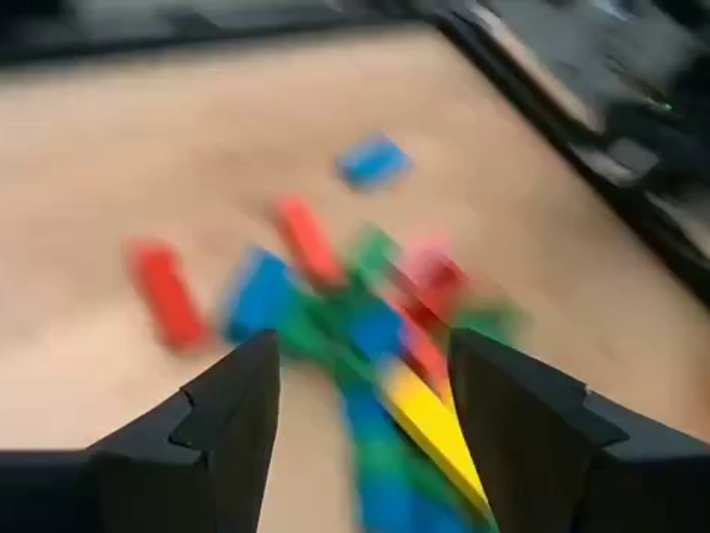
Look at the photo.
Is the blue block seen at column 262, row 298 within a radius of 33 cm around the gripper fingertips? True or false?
true

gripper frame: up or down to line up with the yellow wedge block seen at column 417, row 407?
down

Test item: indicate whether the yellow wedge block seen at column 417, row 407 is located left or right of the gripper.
right

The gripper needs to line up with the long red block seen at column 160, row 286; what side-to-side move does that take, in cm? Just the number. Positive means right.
-11.1

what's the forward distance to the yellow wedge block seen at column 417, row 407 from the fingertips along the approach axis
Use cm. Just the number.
16.9

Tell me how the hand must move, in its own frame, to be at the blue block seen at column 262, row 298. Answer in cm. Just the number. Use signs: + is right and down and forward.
(-4.5, 7.0, 19.6)

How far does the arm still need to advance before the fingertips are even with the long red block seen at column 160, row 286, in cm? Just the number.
19.1

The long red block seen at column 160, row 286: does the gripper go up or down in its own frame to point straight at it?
down

